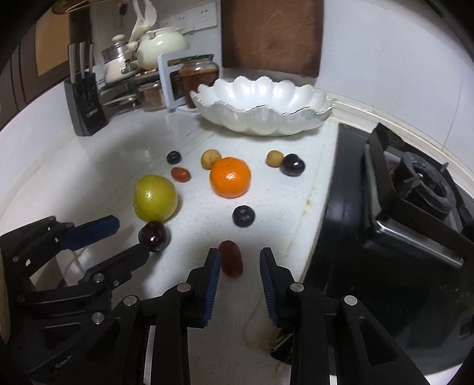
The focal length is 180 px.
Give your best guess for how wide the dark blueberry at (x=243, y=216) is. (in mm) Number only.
22
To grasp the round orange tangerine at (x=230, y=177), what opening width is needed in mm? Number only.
44
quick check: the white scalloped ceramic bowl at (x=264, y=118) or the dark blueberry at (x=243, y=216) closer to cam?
dark blueberry
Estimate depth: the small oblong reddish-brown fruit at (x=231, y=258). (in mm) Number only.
138
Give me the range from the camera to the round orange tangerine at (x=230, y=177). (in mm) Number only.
183
